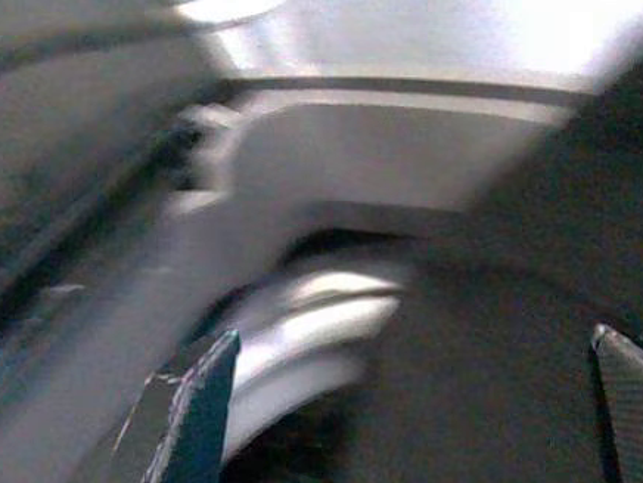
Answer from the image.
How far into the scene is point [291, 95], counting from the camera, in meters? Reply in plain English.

Depth: 0.354 m.

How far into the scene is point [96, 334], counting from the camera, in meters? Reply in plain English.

Depth: 0.287 m.

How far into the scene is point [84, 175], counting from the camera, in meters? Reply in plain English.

Depth: 0.307 m.

